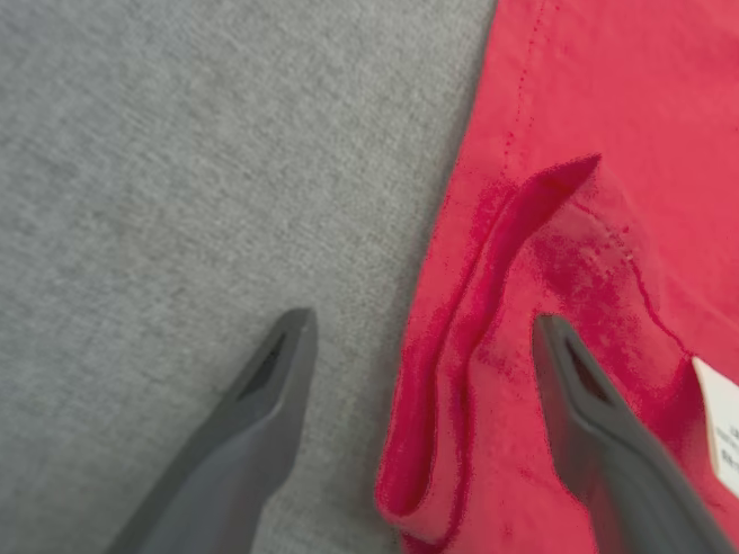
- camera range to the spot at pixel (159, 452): 9.1 centimetres.
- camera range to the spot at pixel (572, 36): 15.3 centimetres.
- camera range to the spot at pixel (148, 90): 9.8 centimetres.
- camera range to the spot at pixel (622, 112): 15.9 centimetres.
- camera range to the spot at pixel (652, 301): 12.9 centimetres.
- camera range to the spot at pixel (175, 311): 9.4 centimetres.
